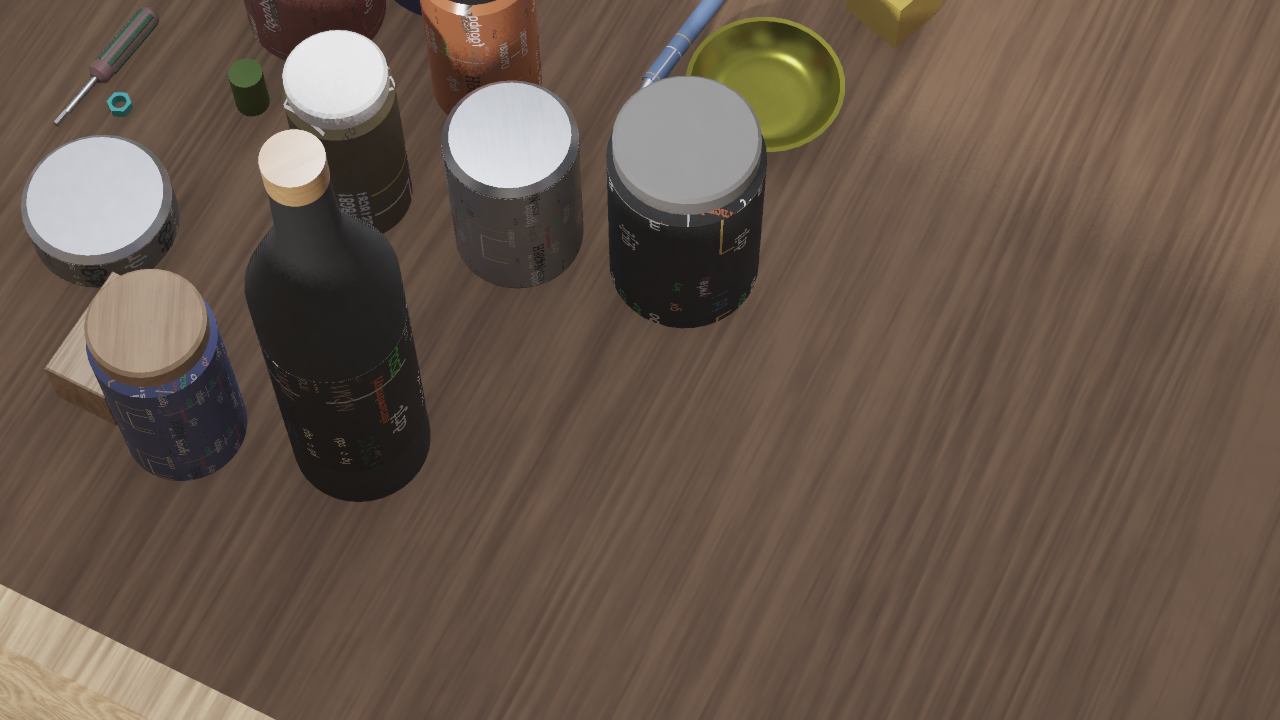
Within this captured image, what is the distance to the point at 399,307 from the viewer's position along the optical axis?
122.4 cm

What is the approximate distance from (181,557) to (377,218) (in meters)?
0.22

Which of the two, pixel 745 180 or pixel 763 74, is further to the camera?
pixel 763 74

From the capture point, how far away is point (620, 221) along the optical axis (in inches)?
52.58

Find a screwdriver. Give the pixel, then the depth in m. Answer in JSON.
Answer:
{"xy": [115, 54], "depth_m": 1.480}

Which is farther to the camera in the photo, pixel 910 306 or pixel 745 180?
pixel 910 306

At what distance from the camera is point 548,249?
139.0 cm

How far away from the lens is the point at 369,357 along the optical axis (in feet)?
4.01

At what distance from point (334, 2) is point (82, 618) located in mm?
377

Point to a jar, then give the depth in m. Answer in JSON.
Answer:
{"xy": [165, 374], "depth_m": 1.259}

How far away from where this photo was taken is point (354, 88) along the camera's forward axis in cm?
132.7

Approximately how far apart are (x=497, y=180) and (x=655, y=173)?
0.09 meters

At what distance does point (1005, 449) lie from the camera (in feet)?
4.53

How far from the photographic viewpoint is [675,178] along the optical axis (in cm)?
129.3

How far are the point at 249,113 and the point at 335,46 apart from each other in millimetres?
152

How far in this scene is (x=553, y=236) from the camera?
138.1 centimetres

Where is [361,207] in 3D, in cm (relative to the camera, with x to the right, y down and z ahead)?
(-15.6, -8.5, 140.1)

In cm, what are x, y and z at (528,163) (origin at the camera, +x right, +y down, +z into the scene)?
(-5.9, -10.5, 133.4)

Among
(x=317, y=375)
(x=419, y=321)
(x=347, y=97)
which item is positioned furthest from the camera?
(x=419, y=321)
